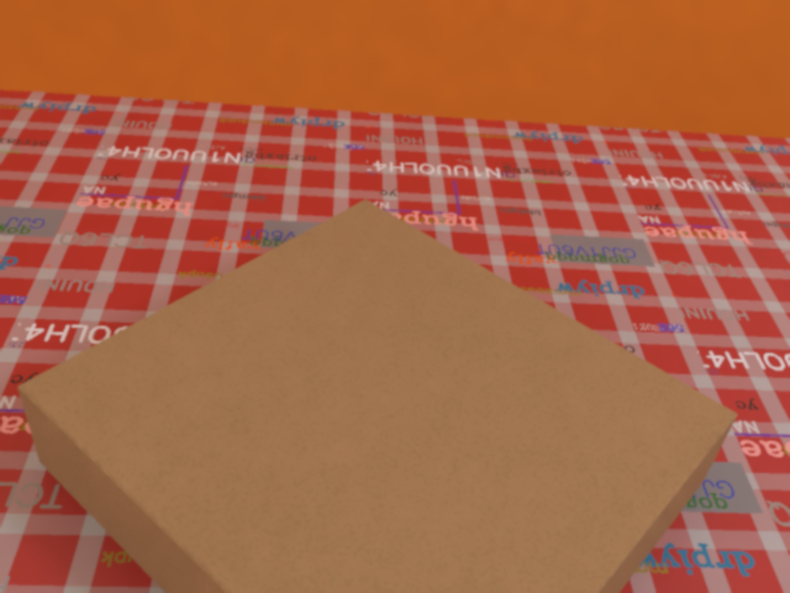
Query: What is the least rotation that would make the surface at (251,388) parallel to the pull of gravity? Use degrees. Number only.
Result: 90
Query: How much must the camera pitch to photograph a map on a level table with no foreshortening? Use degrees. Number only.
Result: 50
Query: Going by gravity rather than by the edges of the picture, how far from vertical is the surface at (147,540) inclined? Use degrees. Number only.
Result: 0
